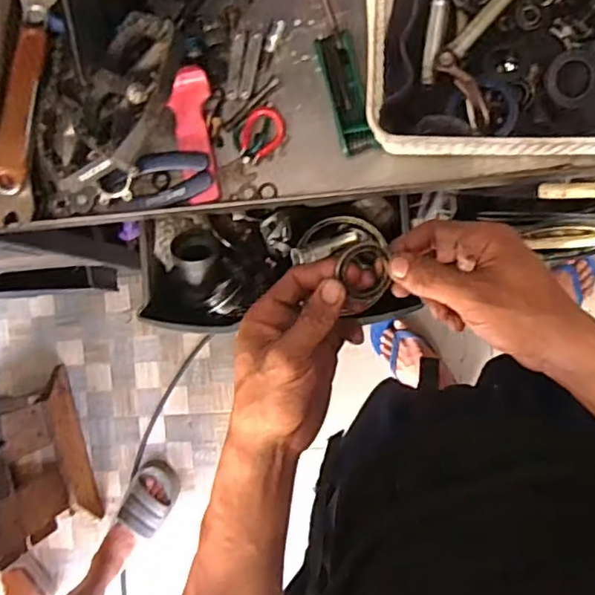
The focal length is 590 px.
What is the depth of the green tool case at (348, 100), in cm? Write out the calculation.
Edge pixels: (331, 32), (361, 152)
Physical span parallel to the image plane: about 10.9 cm
Span in pixels = sqrt((361 - 331)^2 + (152 - 32)^2) = 124 px
Distance from the camera = focal length * physical span / span in pixels = 590 * 10.9 / 124 = 51.9 cm
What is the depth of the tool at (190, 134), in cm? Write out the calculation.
Edge pixels: (187, 65), (198, 204)
Physical span parallel to the image plane: about 12.8 cm
Span in pixels = sqrt((198 - 187)^2 + (204 - 65)^2) = 139 px
Distance from the camera = focal length * physical span / span in pixels = 590 * 12.8 / 139 = 54.3 cm
